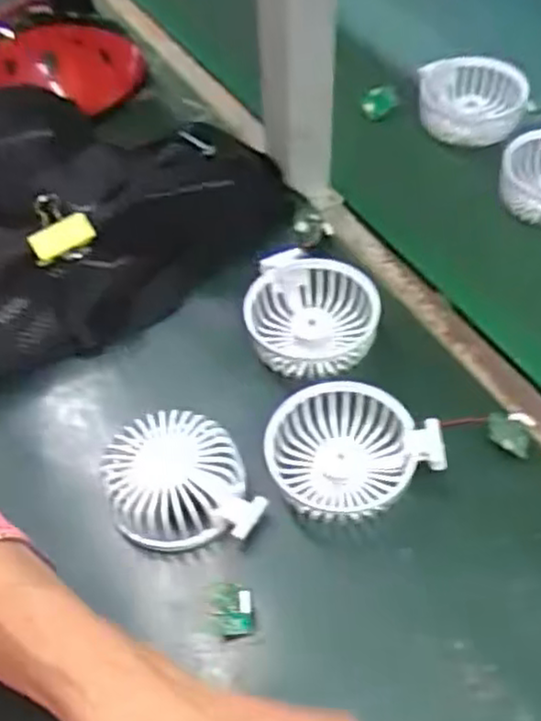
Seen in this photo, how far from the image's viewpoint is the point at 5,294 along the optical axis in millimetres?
502

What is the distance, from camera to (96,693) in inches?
8.55

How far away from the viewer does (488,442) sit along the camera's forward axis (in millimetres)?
423

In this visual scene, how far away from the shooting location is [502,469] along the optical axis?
419 mm

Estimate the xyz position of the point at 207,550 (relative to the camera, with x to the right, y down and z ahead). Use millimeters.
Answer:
(-38, 121, 414)

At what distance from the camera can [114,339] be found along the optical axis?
0.521m

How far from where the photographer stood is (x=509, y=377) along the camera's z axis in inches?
19.15

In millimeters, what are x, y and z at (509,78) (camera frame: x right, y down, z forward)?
(208, -229, 667)

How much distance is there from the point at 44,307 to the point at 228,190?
0.159m

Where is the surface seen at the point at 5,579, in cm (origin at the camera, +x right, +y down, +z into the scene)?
(-10.5, 8.9, 26.5)

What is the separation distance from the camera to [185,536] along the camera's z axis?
0.413 m

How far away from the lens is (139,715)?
207mm

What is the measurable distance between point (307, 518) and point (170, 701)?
212 millimetres

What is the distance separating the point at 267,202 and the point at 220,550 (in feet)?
0.899

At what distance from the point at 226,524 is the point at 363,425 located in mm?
108

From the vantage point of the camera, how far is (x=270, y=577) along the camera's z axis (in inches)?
15.84
